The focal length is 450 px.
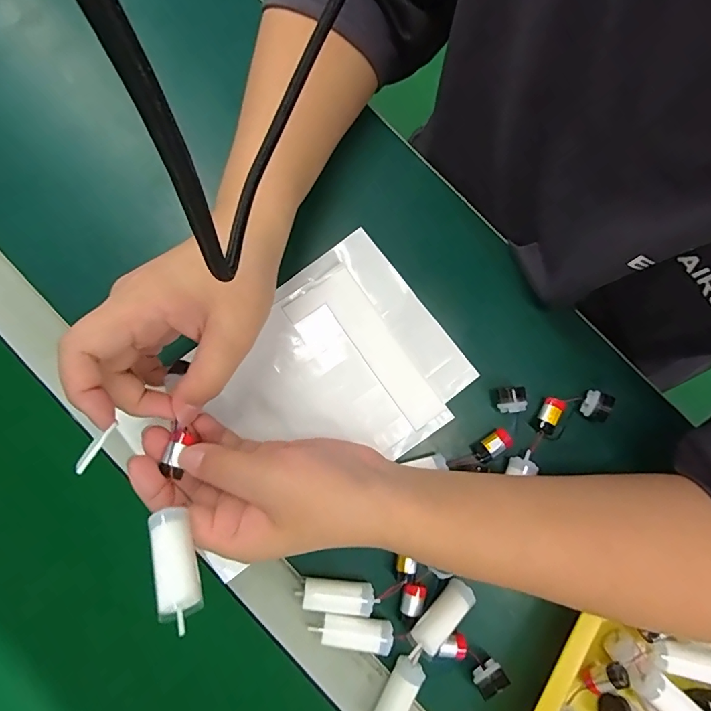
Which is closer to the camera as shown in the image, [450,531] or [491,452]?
[450,531]

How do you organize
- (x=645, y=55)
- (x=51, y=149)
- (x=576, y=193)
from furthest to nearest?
(x=51, y=149)
(x=576, y=193)
(x=645, y=55)

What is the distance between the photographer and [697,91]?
196 mm

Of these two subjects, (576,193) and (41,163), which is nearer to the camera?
(576,193)

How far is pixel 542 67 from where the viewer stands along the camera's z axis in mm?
255

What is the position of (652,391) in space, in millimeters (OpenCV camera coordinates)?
(222, 27, 339)

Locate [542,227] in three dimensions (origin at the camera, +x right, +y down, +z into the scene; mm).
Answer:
(128, -87, 311)

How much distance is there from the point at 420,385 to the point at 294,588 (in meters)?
0.174

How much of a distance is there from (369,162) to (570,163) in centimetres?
16.4

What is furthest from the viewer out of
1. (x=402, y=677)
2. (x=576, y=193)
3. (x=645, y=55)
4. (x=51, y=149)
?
(x=51, y=149)

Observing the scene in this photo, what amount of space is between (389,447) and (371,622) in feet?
0.393

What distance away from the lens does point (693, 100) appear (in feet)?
0.651

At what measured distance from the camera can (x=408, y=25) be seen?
327 millimetres

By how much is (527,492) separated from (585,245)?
15.6 centimetres

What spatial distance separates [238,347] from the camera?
0.263m

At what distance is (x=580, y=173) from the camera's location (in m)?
0.265

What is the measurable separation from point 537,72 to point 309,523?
0.285 meters

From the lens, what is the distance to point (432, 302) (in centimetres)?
37.7

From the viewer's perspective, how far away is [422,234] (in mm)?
381

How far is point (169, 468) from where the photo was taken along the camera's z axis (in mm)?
263

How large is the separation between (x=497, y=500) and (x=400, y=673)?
0.153 metres

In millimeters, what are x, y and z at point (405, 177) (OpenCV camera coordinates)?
(41, -148, 377)

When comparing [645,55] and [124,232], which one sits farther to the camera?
[124,232]
